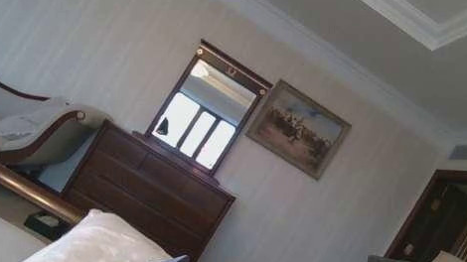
Query: Can I get the width of the framed painting (m)?
Result: 0.77
